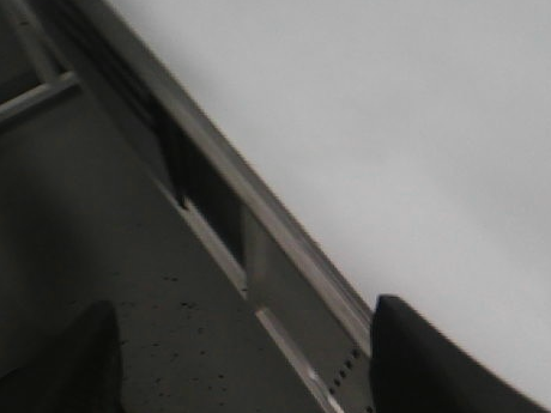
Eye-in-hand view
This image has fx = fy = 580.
Operator: Would point column 12, row 202 be farther from the viewpoint than point column 10, row 389?
Robot: yes
Operator: For this image, determine the depth of point column 465, row 315.
Robot: approx. 28 centimetres
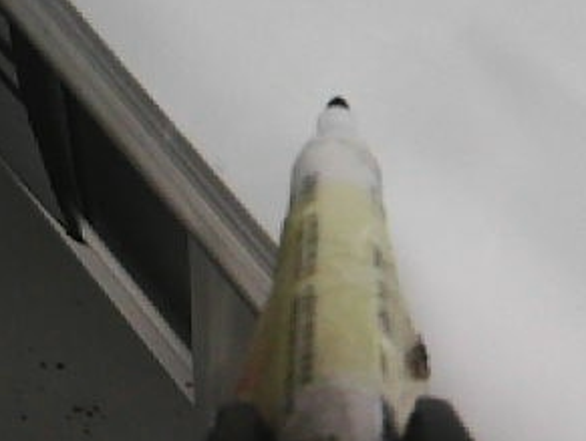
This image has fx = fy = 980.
Operator: Would point column 303, row 129 be farther from the viewpoint than point column 33, row 286?
Robot: no
Operator: For this image, determine the depth of point column 113, row 383.
Robot: approx. 111 centimetres
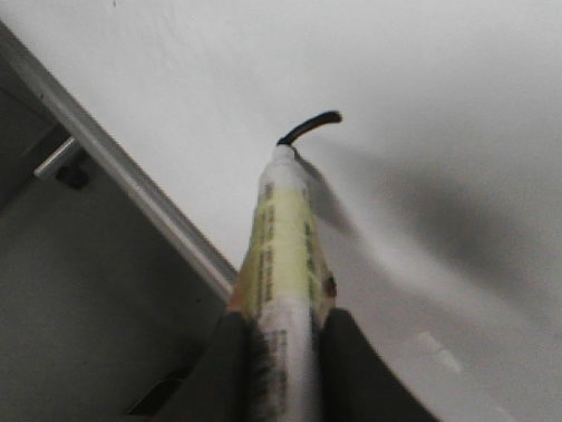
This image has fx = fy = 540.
Operator: Would point column 394, row 31 be farther from the viewpoint than point column 259, row 144?
Robot: no
Operator: For this image, determine the depth of point column 177, row 15.
Robot: approx. 19 centimetres
